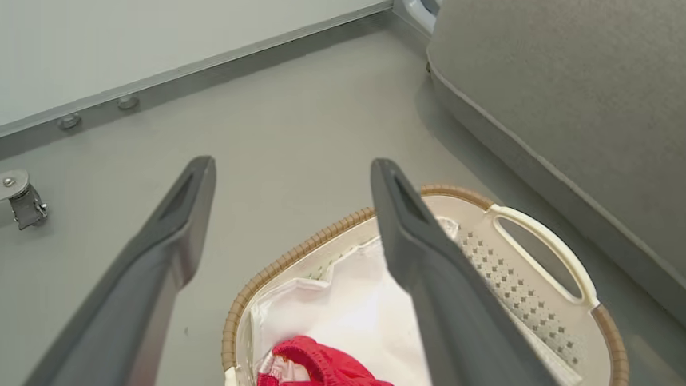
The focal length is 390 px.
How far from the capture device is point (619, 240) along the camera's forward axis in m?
0.472

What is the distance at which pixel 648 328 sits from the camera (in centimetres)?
48.2

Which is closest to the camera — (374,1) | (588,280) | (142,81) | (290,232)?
(588,280)

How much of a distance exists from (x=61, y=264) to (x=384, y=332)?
1.306 ft

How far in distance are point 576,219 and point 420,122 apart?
0.255 m

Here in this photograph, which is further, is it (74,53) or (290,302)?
(74,53)

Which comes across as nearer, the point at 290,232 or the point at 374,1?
the point at 290,232

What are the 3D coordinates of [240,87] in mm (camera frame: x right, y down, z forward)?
(-177, -184, 662)

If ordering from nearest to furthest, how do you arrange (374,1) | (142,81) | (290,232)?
(290,232), (142,81), (374,1)

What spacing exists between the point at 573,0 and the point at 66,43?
643 mm

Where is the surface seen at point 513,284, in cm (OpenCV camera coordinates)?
(17.0, 9.3, 42.7)

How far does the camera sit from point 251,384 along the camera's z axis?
0.313 m

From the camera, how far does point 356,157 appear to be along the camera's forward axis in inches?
23.56

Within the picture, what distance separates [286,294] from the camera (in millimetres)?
367

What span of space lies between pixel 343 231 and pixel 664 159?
0.299 meters

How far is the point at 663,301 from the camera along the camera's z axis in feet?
1.544

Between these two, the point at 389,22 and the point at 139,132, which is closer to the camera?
the point at 139,132

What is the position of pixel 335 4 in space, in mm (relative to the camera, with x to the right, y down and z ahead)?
(-14, -355, 732)

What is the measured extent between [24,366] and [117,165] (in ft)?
0.928

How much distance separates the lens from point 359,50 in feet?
2.502

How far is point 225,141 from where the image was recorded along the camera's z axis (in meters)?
0.590

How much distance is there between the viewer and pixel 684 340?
0.476 m

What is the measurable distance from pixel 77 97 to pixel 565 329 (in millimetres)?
731
